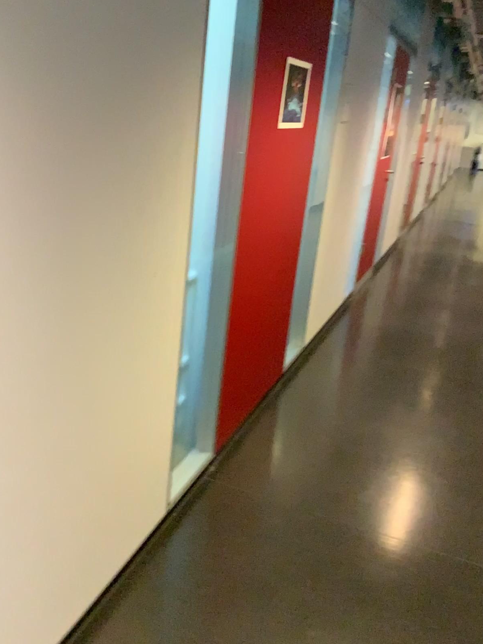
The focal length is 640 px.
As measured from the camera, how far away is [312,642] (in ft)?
6.54

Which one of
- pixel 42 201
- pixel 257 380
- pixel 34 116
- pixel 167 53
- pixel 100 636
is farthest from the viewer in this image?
pixel 257 380

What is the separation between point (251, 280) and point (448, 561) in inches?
51.9

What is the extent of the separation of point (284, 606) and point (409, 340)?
2960 millimetres

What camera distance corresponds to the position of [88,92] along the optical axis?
1.38m

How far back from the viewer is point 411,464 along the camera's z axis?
3.09 metres

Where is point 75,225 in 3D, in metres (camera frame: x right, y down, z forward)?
(-0.38, -0.22, 1.45)

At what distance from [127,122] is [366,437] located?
7.40 ft

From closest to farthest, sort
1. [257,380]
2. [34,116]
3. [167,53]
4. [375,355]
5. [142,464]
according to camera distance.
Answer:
[34,116] → [167,53] → [142,464] → [257,380] → [375,355]

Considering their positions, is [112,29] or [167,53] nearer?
[112,29]

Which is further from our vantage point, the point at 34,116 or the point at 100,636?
the point at 100,636

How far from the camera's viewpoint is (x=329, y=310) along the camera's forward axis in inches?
187

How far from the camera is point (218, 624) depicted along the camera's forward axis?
202 cm

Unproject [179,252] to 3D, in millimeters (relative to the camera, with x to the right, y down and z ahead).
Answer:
(-191, -211, 1953)

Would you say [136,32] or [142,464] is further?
[142,464]

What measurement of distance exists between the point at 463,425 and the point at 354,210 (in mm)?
1561

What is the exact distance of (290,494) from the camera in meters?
2.74

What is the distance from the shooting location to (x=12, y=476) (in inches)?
55.4

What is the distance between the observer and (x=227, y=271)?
8.57 feet

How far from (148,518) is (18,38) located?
5.39 feet

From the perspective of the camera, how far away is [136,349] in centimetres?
190

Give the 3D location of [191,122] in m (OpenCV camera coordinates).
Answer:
(-0.14, -0.57, 1.83)

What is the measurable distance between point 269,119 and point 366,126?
1.55 meters
